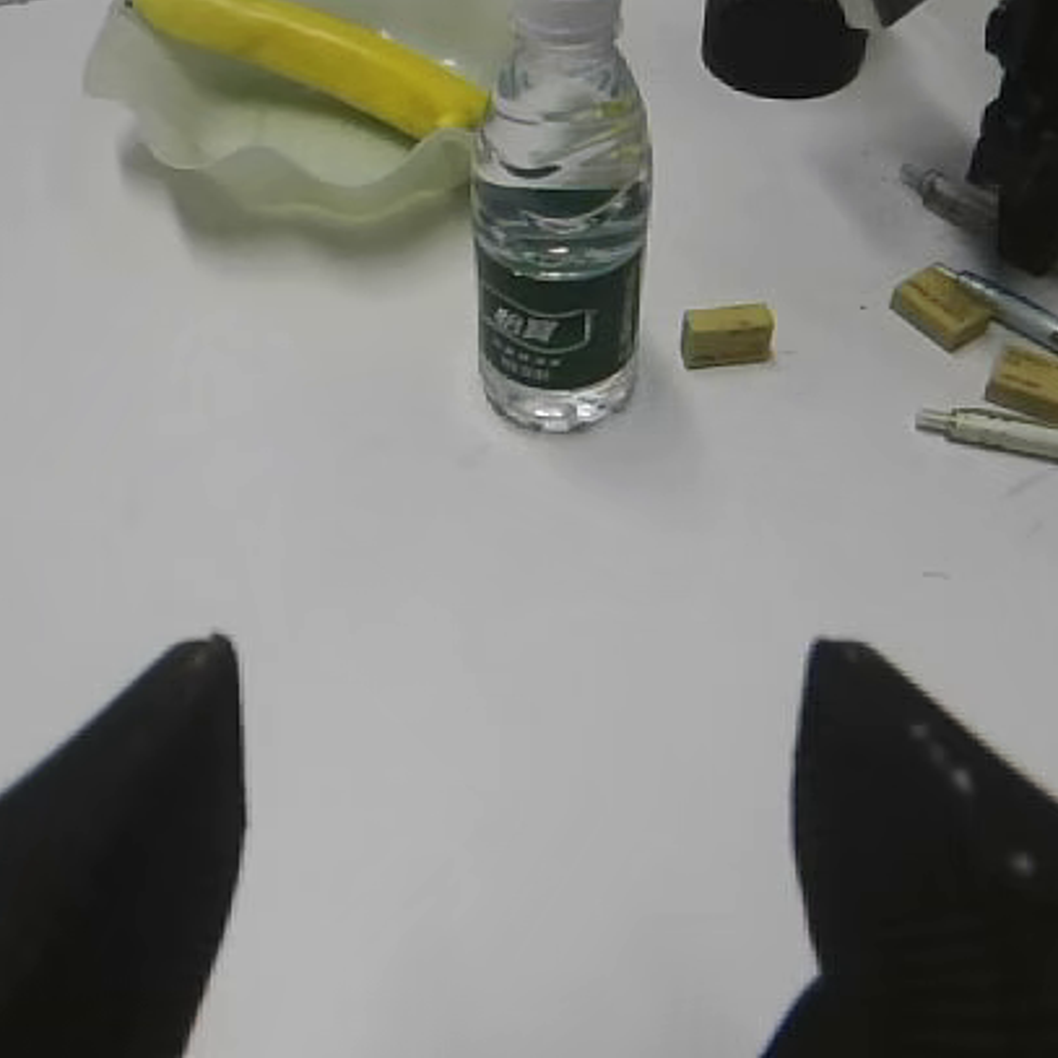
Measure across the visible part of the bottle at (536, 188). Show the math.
Actual span ≈ 5.6 cm
Edges: (471, 188), (651, 188)
Span in pixels = 651 − 471 = 180 px
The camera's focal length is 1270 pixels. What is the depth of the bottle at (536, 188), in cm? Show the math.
Distance from the camera = focal length × actual span ÷ span in pixels = 1270 × 5.6 ÷ 180 = 39.5 cm
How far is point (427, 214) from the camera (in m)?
0.55
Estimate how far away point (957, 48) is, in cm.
62.7
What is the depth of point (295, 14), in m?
0.58
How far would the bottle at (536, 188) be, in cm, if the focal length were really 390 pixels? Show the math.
Distance from the camera = focal length × actual span ÷ span in pixels = 390 × 5.6 ÷ 180 = 12.1 cm
